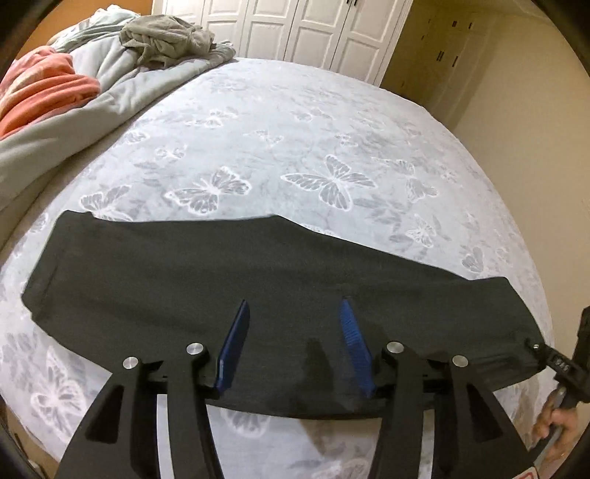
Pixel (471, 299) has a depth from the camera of 0.27 meters.
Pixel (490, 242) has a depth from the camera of 0.39 meters.
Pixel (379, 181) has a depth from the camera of 0.40 meters.
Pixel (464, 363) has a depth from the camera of 0.06 meters.
